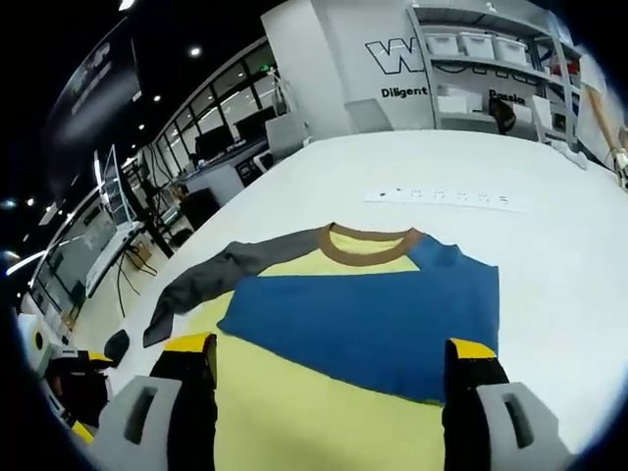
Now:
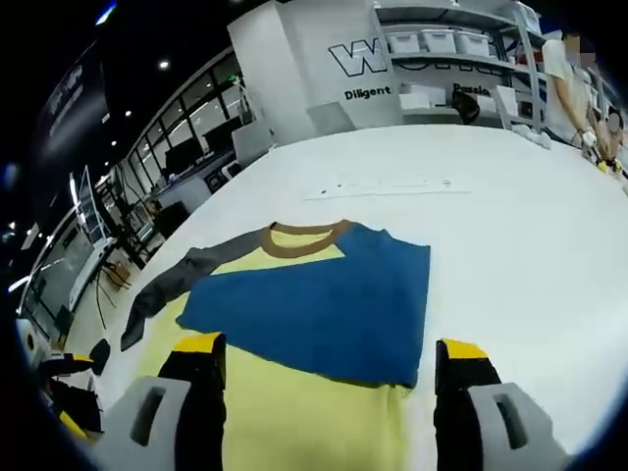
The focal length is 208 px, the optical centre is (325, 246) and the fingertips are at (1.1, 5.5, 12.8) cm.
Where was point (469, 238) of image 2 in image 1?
[528, 261]
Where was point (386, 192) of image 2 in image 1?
[446, 203]
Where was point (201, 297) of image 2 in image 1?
[246, 300]
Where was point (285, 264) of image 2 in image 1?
[350, 272]
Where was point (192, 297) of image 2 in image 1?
[236, 300]
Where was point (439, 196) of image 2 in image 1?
[497, 213]
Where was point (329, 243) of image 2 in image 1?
[400, 254]
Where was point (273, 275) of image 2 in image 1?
[333, 282]
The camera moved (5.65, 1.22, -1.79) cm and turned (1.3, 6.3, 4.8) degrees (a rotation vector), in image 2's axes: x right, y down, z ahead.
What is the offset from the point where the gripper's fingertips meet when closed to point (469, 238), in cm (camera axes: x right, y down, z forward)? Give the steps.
Match in image 1: (528, 261)
Lens distortion: too large to triangulate
Depth by eye ≈ 20.5 cm
Right of the camera ≈ 17.1 cm
Down from the camera ≈ -0.9 cm
Offset = (right, down, depth) - fingertips = (17.1, -0.9, 20.5) - (1.1, 5.5, 12.8) = (16.0, -6.4, 7.7) cm
Between the fingers? no
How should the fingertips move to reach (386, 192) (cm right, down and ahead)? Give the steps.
Match in image 1: (446, 203)
Lens distortion: too large to triangulate
Depth by eye ≈ 33.0 cm
Right of the camera ≈ 10.1 cm
Down from the camera ≈ -9.0 cm
Offset = (right, down, depth) - fingertips = (10.1, -9.0, 33.0) - (1.1, 5.5, 12.8) = (9.0, -14.5, 20.2) cm
Between the fingers? no
